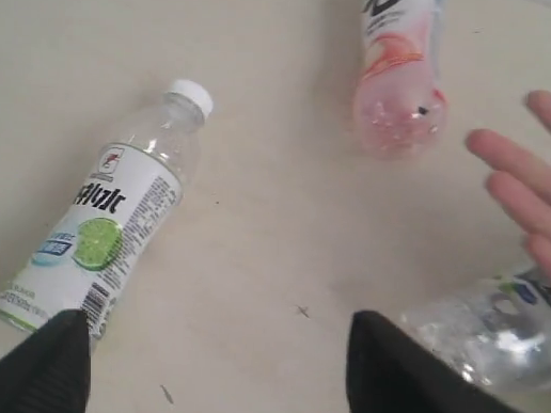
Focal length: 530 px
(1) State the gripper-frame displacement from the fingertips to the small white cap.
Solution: 2 cm left, 1 cm up, 31 cm forward.
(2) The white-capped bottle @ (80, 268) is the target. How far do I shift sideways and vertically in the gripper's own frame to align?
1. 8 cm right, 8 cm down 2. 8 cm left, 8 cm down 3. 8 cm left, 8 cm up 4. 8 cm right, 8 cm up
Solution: 2
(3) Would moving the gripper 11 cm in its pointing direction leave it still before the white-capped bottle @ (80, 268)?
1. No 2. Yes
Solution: 2
